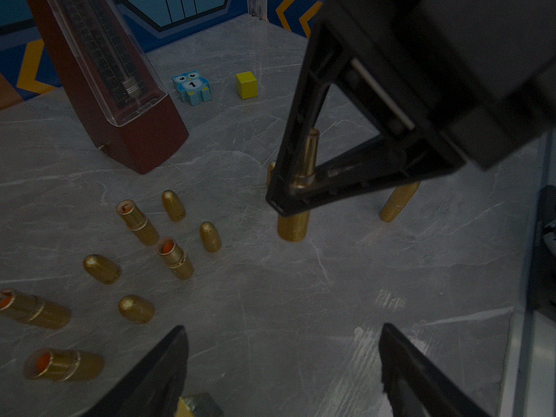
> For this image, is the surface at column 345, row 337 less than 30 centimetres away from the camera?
Yes
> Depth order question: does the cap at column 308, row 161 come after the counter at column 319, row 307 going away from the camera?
No
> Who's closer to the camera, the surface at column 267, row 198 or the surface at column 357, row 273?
surface at column 267, row 198
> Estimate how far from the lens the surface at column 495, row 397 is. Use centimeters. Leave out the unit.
20.1
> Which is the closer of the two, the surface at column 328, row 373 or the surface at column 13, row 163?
surface at column 328, row 373
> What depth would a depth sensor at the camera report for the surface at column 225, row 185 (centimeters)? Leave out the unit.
31.3
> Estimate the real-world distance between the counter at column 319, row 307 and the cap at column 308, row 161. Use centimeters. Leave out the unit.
17.1
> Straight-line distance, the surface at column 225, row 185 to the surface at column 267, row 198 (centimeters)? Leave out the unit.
19.7
